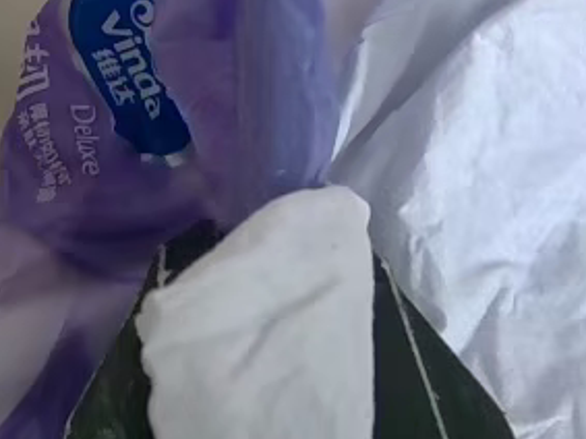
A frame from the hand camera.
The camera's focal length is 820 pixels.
how far away is point (63, 79) from the camera in this shot
(A) 57.8 cm (B) 20.4 cm (C) 34.4 cm (D) 12.1 cm
Answer: (D)
nearer the camera? point (284, 346) or the purple plastic tissue pack at pixel (286, 50)
(A) point (284, 346) (B) the purple plastic tissue pack at pixel (286, 50)
Answer: (A)
In this picture, how far from the camera is point (121, 127)?
(A) 19.9 cm (B) 11.7 cm
Answer: (B)
In three-dimensional space, how far apart are the purple plastic tissue pack at pixel (286, 50) and point (121, 127)?
(A) 3.6 cm (B) 13.1 cm (C) 8.5 cm (D) 5.5 cm
Answer: (A)
